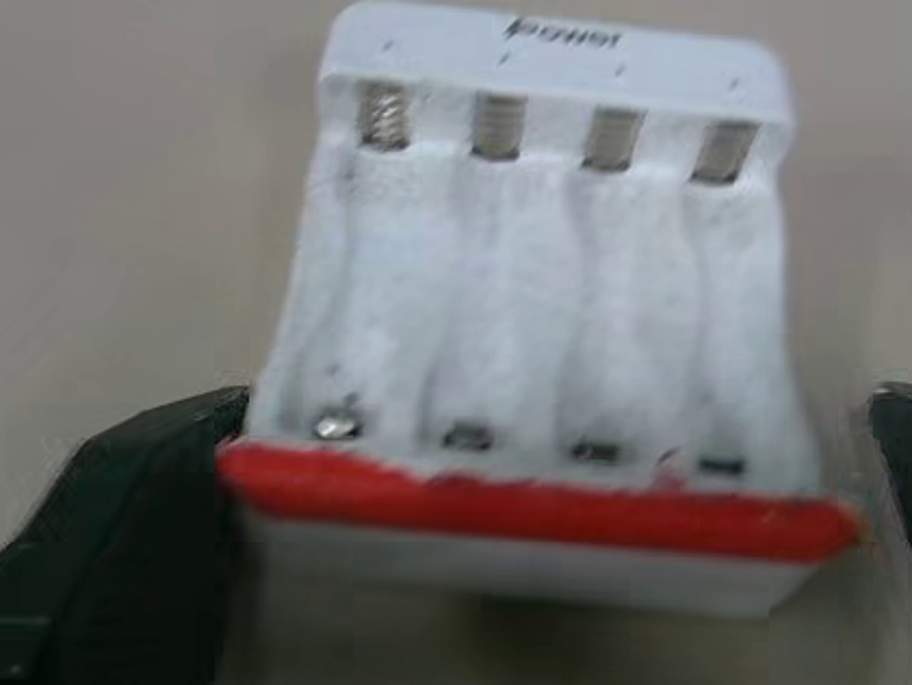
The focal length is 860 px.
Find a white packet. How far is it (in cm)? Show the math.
Location: (546, 282)
Endpoints: (528, 596), (580, 20)
Size in the image = √((580 - 528)² + (596 - 20)²) = 578 px
True size ≈ 6.6 cm
Distance from the camera = focal length × true size / size in the image = 860 × 6.6 / 578 = 9.8 cm
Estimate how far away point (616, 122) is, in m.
0.096
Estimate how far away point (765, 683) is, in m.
0.091
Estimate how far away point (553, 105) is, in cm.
9.5
